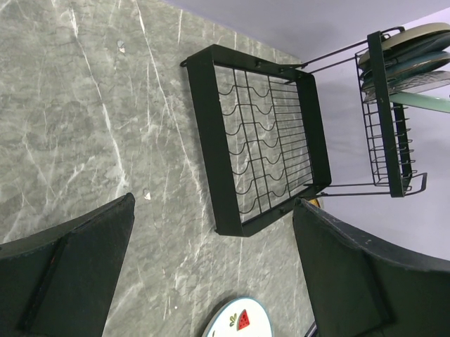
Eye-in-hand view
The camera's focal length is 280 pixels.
1. How far sideways must you move the gripper to be aligned with the pale plate located at (222, 326) in mm? Leave out the unit. Count right as positive.
+3
